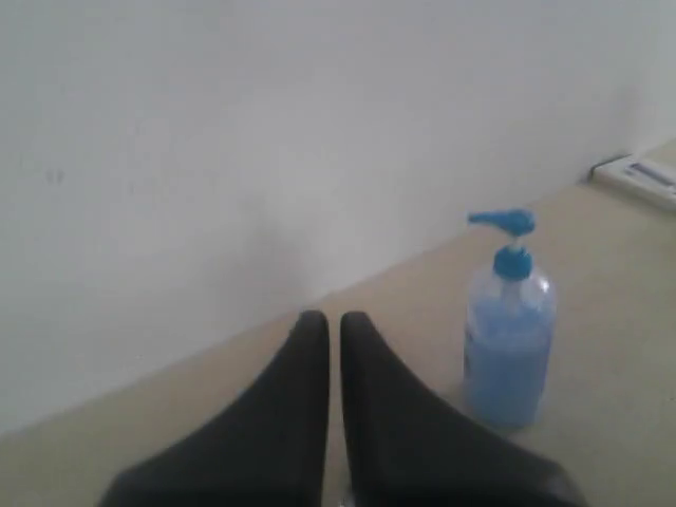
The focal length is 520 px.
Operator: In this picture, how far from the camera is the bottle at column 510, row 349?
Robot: Around 462mm.
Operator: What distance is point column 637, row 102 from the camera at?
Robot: Around 1055mm.
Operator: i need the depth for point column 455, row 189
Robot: Around 885mm.
